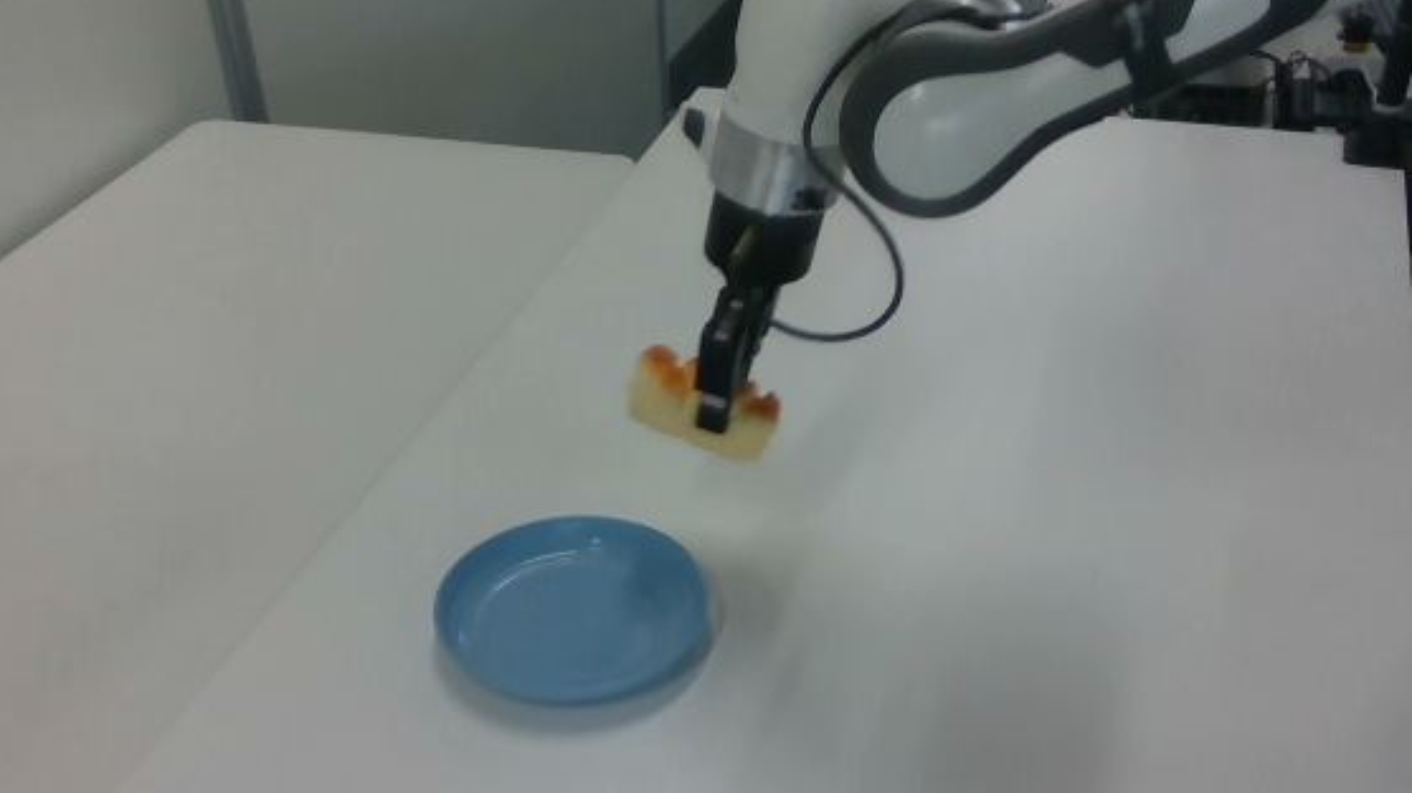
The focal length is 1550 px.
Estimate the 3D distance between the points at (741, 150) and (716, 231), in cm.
6.7
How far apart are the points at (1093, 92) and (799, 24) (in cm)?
17.8
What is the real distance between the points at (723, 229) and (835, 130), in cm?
9.8
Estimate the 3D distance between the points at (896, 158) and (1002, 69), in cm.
7.1
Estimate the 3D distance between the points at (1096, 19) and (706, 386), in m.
0.354
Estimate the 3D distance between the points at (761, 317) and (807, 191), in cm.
10.5
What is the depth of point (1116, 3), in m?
0.795
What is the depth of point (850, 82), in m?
0.930
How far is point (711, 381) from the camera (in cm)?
104.7
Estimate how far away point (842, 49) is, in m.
0.909
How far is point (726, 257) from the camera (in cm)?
100.9
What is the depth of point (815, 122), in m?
0.938
